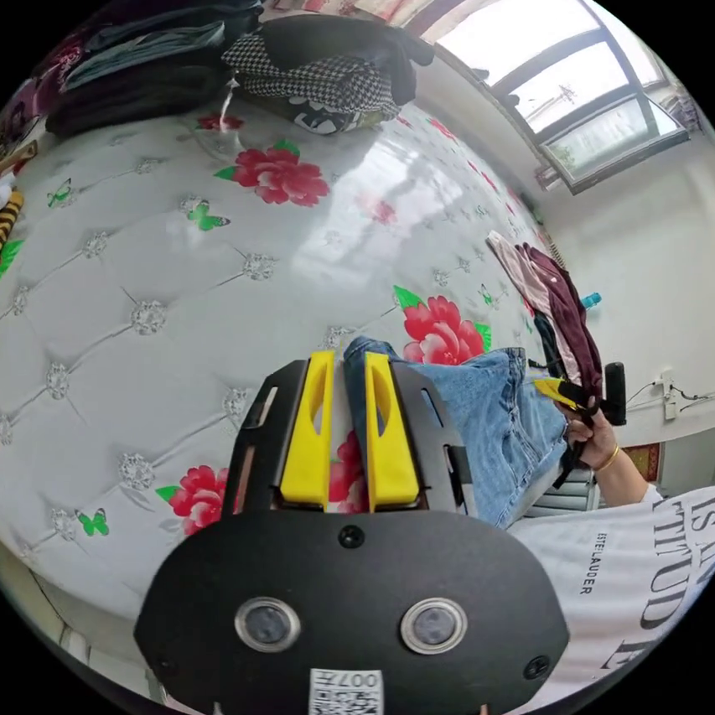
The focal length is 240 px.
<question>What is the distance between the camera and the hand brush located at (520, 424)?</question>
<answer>I can't find the hand brush in this picture.</answer>
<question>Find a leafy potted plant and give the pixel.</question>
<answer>The camera can't see the leafy potted plant from here.</answer>
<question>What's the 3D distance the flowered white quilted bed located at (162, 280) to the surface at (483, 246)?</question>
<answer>Roughly 664 millimetres in a straight line.</answer>
